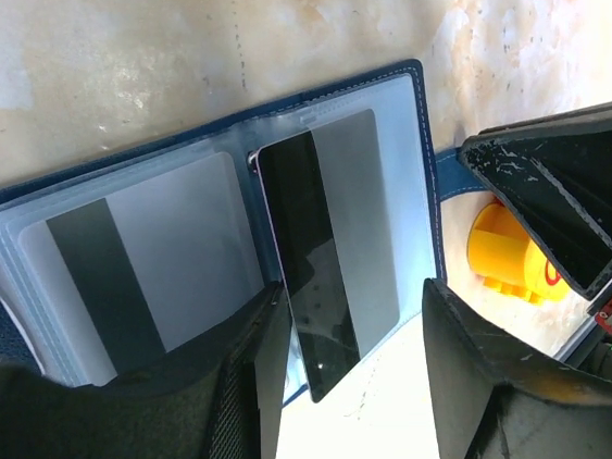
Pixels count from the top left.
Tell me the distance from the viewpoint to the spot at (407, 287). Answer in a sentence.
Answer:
I'd say 7.6 inches.
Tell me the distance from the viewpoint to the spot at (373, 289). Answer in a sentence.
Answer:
I'd say 7.0 inches.
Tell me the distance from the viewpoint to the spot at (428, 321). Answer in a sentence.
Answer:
I'd say 5.0 inches.
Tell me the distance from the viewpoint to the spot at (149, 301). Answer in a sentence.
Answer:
I'd say 5.0 inches.
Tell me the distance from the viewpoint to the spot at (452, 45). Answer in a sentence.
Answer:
I'd say 7.5 inches.
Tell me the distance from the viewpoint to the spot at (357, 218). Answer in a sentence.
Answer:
I'd say 6.5 inches.
